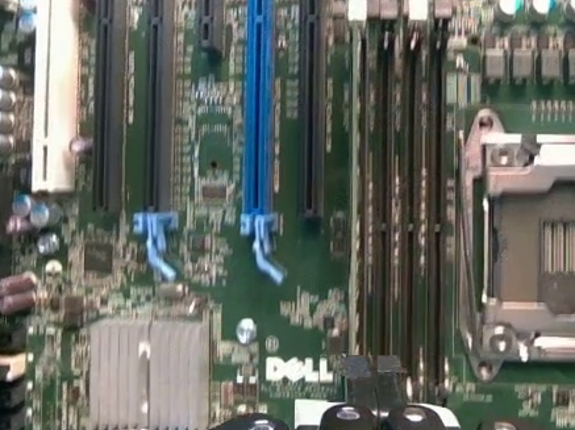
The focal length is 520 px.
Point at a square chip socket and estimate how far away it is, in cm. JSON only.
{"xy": [562, 241], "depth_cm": 19.6}
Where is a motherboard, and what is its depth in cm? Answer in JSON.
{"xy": [316, 126], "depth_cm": 19.8}
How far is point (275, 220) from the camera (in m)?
0.204
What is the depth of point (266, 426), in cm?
9.7
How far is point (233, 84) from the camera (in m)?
0.208
